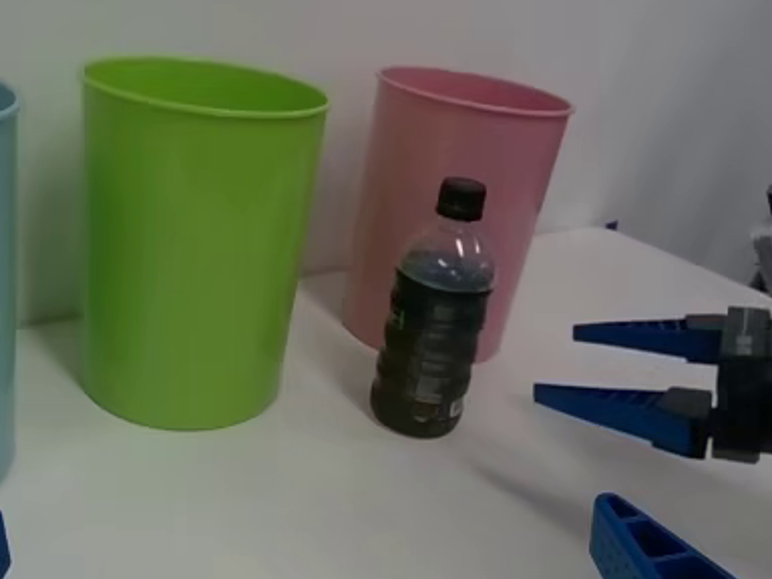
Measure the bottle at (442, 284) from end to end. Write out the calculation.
True span ≈ 17.7 cm
Opposite edges: (406, 434), (468, 180)
Span in the image = sqrt((468 - 406)^2 + (434 - 180)^2) = 261 px
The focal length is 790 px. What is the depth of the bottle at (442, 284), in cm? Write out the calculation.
Distance from the camera = focal length * true span / span in the image = 790 * 17.7 / 261 = 53.6 cm
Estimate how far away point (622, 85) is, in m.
0.961
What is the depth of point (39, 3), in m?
0.512
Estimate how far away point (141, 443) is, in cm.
49.3
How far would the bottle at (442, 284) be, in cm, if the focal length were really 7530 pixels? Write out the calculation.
Distance from the camera = focal length * true span / span in the image = 7530 * 17.7 / 261 = 510.7 cm
